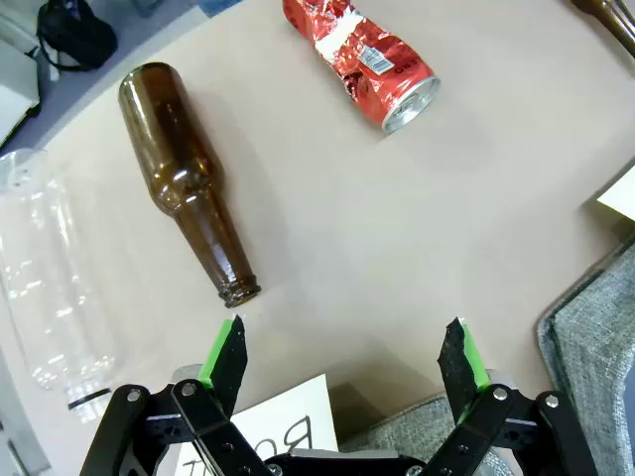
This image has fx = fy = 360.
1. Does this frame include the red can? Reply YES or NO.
YES
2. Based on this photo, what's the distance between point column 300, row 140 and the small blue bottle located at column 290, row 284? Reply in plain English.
I don't see the small blue bottle anywhere in the frame.
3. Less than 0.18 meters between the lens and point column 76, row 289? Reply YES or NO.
NO
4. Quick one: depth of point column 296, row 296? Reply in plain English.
Maybe 0.245 meters.
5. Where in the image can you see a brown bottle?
column 189, row 175
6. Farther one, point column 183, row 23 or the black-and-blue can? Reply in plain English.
I can't answer that: there isn't a black-and-blue can in the photo.
